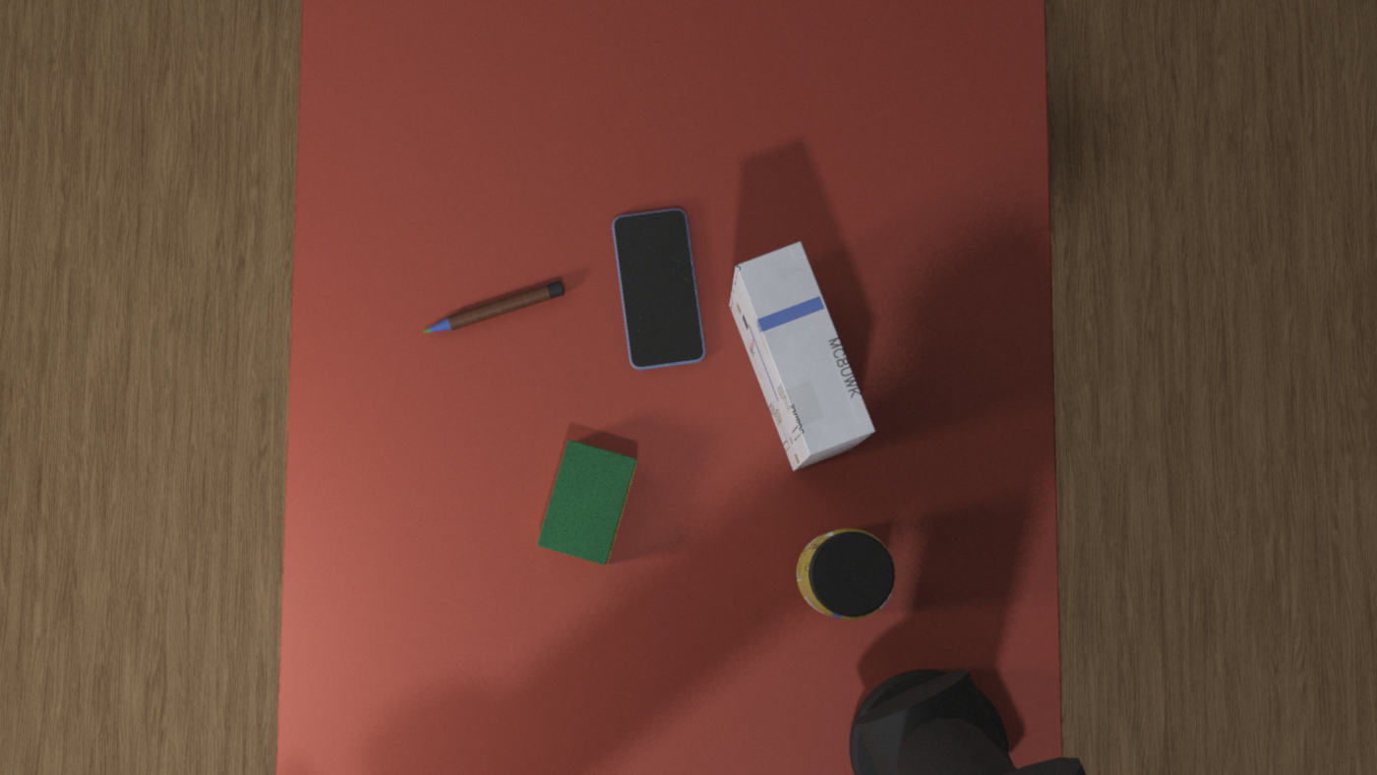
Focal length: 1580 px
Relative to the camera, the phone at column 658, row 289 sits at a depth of 1.47 metres.
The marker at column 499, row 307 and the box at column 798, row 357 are 0.33 metres apart.
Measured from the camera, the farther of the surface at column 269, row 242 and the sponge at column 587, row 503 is the surface at column 269, row 242.
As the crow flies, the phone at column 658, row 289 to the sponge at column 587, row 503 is 0.21 metres.
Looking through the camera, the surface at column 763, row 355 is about 1.33 metres away.
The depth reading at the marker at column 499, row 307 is 1.46 metres.
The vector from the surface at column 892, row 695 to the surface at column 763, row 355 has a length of 0.33 metres.
